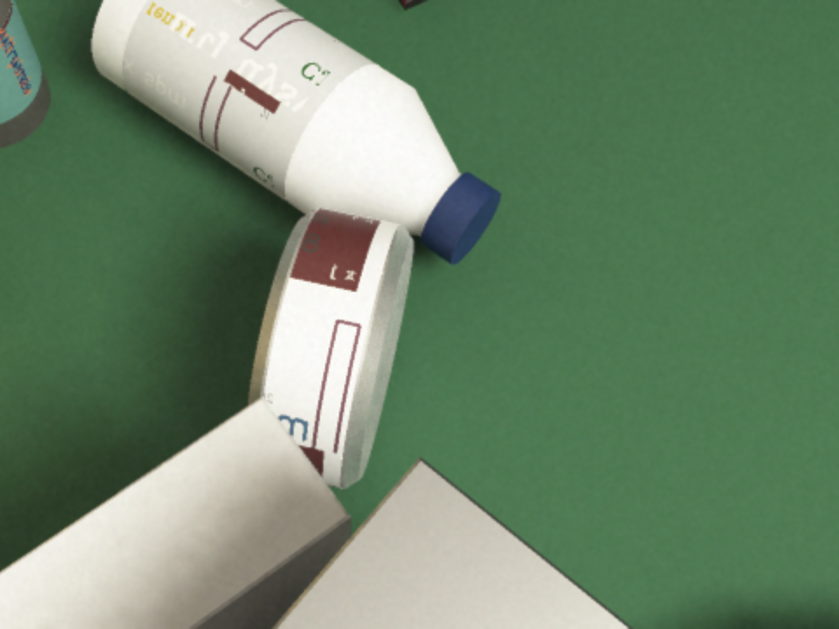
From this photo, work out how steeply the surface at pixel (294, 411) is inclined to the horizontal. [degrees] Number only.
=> 50
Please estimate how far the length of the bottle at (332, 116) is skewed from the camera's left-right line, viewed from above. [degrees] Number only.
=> 36
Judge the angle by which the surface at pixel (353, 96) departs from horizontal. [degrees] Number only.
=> 3
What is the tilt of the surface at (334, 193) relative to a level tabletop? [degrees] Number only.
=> 66
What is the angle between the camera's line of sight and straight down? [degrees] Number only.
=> 24
